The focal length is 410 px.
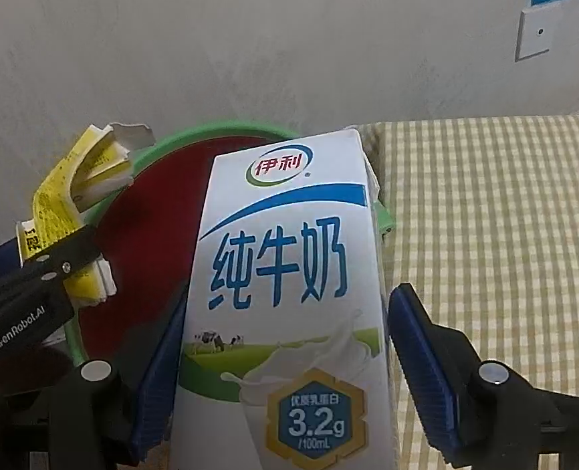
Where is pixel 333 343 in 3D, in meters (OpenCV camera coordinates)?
(0.010, 0.025, 0.091)

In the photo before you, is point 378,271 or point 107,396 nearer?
point 107,396

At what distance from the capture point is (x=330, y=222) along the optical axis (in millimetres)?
110

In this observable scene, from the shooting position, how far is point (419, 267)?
258 millimetres

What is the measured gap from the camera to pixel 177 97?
0.434 m

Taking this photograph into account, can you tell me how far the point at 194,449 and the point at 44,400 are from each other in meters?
0.036

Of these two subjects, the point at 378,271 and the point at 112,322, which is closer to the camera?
the point at 378,271

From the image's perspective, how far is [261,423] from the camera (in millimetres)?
86

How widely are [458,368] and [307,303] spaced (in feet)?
0.127

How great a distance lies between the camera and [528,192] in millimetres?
261

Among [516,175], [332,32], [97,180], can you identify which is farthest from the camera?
[332,32]

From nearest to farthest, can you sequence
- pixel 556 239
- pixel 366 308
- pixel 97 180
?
pixel 366 308, pixel 97 180, pixel 556 239

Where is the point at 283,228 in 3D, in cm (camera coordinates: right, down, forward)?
(-0.2, -0.2, 11.3)

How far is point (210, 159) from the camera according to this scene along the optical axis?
35.3cm

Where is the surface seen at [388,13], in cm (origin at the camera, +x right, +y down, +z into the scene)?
(11.8, -25.8, 42.2)

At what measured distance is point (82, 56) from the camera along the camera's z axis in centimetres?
35.5

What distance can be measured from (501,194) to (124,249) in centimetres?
31.8

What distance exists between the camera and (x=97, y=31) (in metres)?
0.341

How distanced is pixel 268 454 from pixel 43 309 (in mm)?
104

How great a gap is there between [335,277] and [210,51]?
377mm

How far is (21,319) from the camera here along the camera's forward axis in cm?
12.4

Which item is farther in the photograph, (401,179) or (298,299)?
(401,179)

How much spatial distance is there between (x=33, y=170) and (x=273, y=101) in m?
0.317
